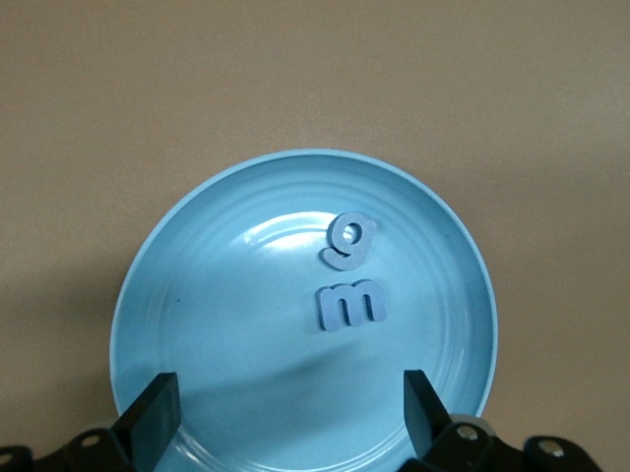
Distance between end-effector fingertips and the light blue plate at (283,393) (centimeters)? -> About 4.9 cm.
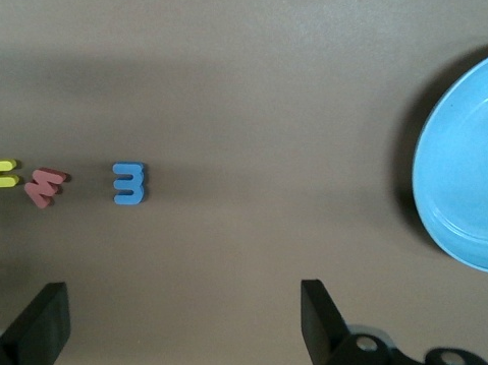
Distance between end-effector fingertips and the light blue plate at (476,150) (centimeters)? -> About 28.6 cm.
